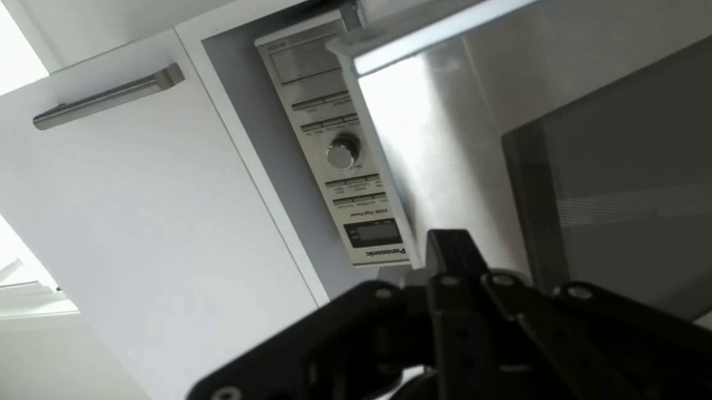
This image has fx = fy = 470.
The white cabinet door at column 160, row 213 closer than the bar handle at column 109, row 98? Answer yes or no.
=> no
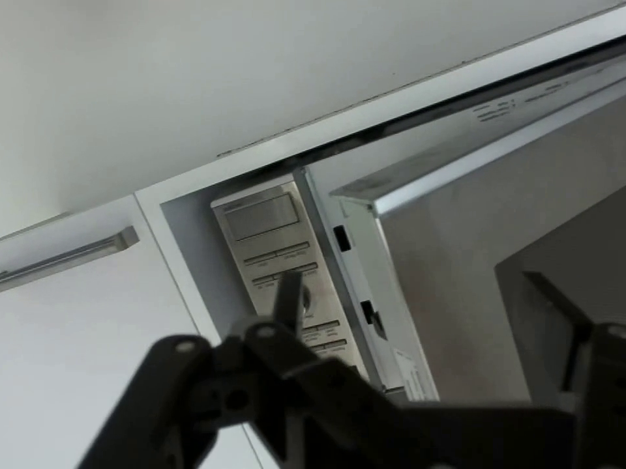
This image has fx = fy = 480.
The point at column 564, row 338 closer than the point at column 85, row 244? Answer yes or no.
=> yes
